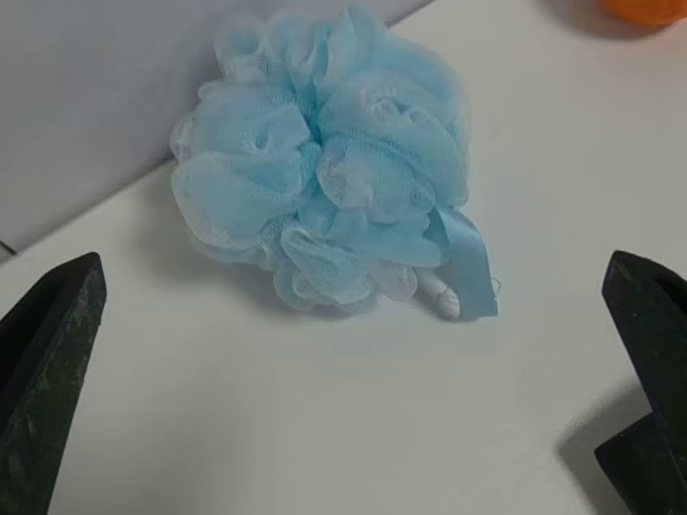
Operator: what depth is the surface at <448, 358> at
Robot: About 35.5 centimeters
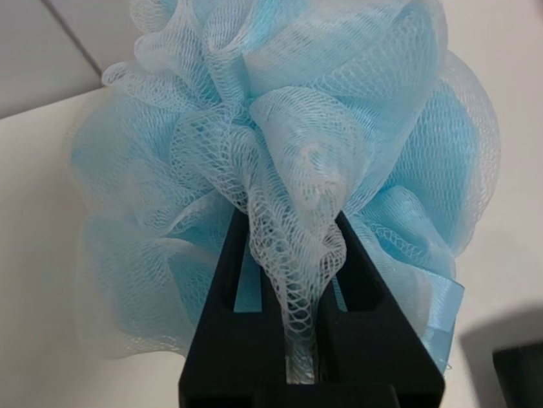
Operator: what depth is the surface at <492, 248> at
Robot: About 29.5 centimeters
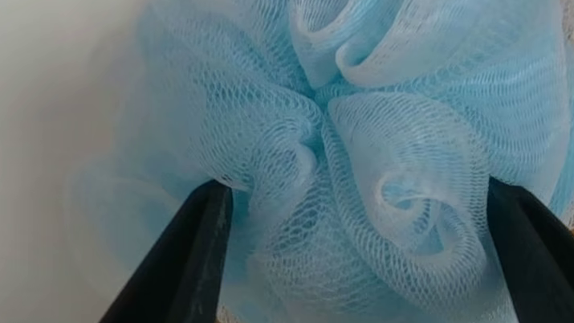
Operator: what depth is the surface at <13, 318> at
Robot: About 25.9 centimeters
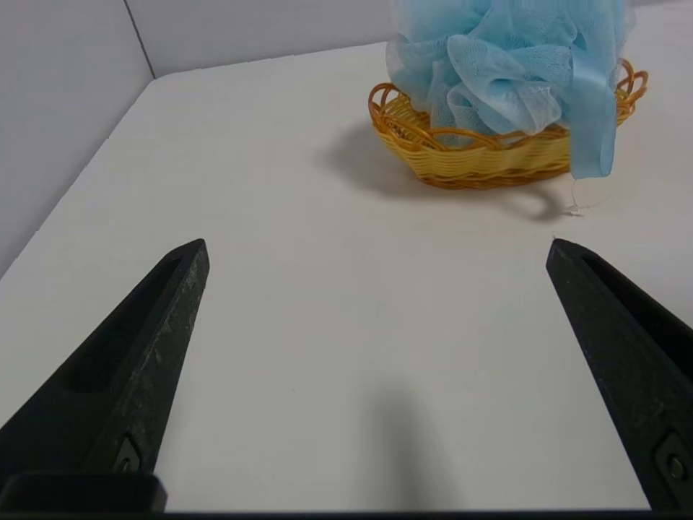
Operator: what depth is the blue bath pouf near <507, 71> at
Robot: About 24.8 centimeters
